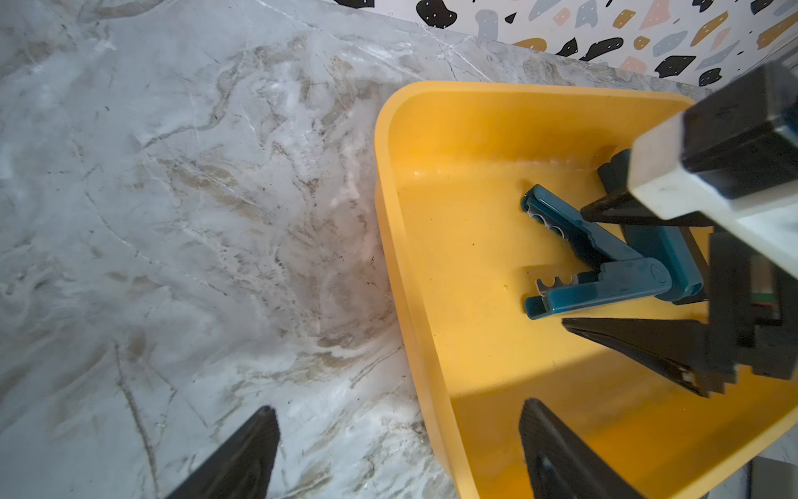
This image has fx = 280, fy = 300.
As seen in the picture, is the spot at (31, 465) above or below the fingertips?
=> Below.
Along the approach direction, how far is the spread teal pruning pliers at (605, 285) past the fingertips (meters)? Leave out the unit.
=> 0.108
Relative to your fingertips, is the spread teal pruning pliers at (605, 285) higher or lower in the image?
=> Higher.
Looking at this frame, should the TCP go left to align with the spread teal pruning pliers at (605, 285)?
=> No.
